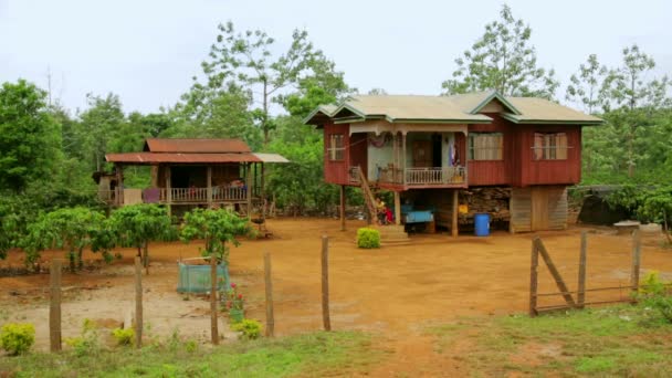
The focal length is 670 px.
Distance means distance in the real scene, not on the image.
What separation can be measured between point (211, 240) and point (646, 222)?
68.8 ft

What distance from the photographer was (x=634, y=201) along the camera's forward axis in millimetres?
29828

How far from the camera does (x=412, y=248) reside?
25.8 meters

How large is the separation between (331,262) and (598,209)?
1636cm

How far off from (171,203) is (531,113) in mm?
16372

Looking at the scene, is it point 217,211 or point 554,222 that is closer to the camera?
point 217,211

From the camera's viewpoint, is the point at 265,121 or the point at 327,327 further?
the point at 265,121

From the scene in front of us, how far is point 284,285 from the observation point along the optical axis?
60.6ft

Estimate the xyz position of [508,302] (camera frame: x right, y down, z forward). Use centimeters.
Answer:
(410, 268, 1577)

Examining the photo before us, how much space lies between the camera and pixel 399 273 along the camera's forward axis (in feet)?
66.7

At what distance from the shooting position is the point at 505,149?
2972 centimetres

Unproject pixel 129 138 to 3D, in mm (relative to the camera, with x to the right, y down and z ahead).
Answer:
(-12596, -3073, 40688)

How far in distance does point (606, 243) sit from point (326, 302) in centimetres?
1724

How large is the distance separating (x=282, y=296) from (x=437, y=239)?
12388 mm

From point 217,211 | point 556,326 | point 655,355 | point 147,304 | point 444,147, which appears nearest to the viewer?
point 655,355

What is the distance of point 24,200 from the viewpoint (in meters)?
23.1

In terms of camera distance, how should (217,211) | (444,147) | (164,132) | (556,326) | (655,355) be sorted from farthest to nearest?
(164,132)
(444,147)
(217,211)
(556,326)
(655,355)

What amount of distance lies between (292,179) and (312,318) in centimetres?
2354

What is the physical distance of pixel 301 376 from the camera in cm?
974

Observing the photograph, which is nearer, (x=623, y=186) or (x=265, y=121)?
(x=623, y=186)

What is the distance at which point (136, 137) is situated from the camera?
40.7 m

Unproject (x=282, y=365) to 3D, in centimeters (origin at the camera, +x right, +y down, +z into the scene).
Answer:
(-82, 269, 1016)

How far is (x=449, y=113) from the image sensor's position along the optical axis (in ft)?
92.9
